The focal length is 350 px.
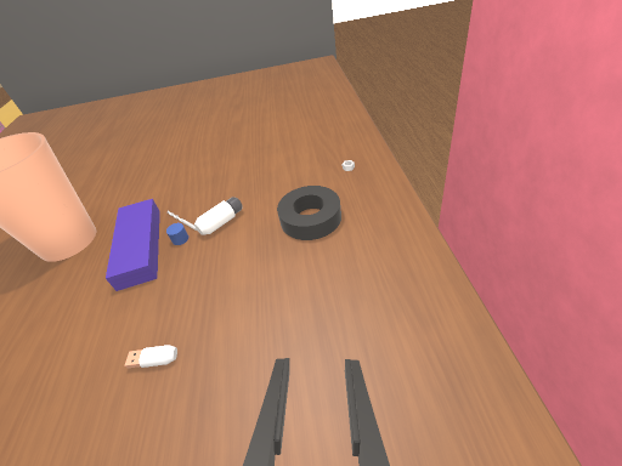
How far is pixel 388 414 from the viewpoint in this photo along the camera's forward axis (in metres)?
0.222

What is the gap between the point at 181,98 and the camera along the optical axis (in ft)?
2.205

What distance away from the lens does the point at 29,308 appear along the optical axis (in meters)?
0.330

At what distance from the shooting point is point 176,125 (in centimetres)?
58.6

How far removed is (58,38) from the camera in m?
0.675

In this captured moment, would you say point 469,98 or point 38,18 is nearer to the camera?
point 38,18

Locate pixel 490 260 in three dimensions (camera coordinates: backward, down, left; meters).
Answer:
(-0.850, 0.066, -0.435)

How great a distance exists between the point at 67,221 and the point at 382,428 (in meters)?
0.351

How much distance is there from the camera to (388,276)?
30.0cm

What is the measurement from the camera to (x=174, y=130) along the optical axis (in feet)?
1.881

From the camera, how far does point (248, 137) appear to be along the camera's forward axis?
519 mm

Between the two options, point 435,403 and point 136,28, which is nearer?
point 435,403

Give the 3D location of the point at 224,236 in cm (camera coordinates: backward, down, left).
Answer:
(-36.7, 0.3, 9.1)

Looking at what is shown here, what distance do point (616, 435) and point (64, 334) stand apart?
78.1cm

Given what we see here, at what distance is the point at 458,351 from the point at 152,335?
0.239m

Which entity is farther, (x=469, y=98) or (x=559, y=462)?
(x=469, y=98)

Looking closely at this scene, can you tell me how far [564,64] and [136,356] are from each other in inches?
26.11
